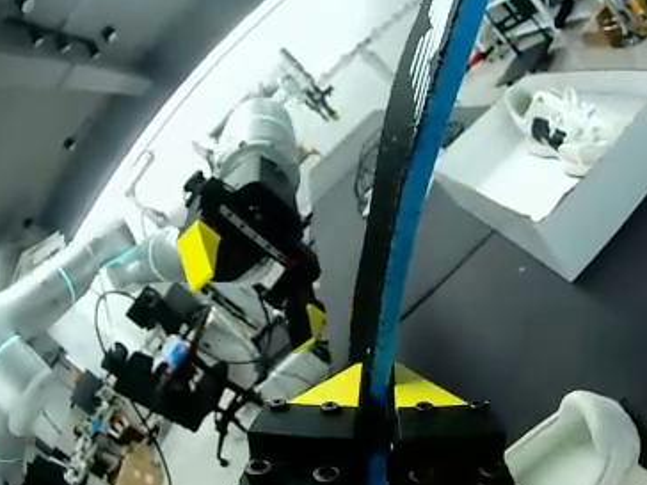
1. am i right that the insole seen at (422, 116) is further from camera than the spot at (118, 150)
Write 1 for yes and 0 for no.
0
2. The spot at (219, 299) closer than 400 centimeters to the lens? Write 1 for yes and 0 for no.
1
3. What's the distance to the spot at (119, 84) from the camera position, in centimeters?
About 347.4 centimeters
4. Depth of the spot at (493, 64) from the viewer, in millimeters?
About 4008 millimeters
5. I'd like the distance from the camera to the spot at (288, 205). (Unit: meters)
About 0.336 meters
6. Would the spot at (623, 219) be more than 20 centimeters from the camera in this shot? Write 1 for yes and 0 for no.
1
